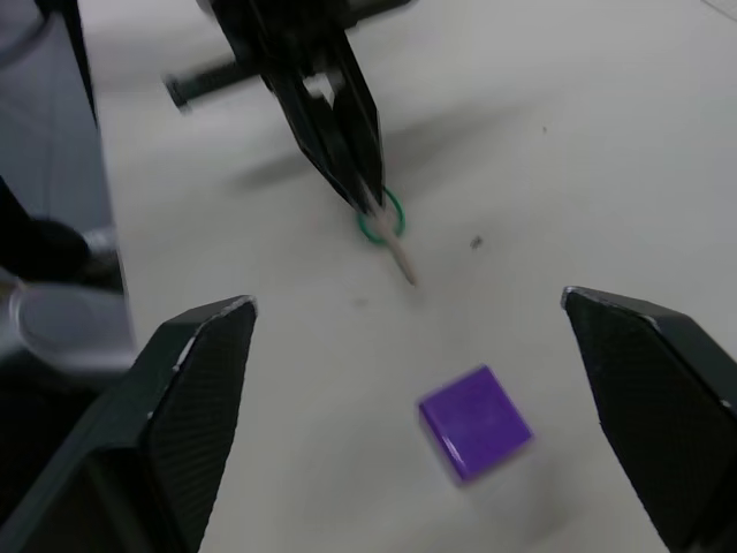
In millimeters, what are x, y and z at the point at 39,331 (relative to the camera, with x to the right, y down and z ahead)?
(-275, 49, 373)

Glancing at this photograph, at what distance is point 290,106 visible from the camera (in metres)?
0.185

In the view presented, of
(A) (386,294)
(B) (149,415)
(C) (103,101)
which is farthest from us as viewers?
(C) (103,101)

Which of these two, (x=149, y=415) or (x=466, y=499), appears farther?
(x=466, y=499)

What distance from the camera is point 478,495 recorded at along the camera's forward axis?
0.512 ft

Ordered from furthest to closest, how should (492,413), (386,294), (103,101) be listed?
(103,101) → (386,294) → (492,413)

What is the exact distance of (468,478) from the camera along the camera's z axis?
0.147 meters

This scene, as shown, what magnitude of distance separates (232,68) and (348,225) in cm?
8.9

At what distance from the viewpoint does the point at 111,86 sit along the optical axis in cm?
33.9

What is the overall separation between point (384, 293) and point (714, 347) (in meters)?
0.149

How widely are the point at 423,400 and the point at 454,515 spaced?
40 millimetres

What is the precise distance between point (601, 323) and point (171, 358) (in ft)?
0.255

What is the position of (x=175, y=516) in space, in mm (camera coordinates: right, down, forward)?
(-27, 34, 62)

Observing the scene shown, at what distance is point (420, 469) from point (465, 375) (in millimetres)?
40

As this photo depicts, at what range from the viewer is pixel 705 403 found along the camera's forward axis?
0.200ft

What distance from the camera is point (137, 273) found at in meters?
0.245

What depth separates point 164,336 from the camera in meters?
0.072

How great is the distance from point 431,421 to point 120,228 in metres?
0.215

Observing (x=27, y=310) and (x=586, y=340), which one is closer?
(x=586, y=340)

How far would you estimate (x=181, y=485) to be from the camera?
0.208 ft

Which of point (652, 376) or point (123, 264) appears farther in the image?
point (123, 264)

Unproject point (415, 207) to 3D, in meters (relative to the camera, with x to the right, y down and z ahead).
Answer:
(0.024, -0.034, 0.234)

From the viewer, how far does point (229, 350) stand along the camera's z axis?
0.084m
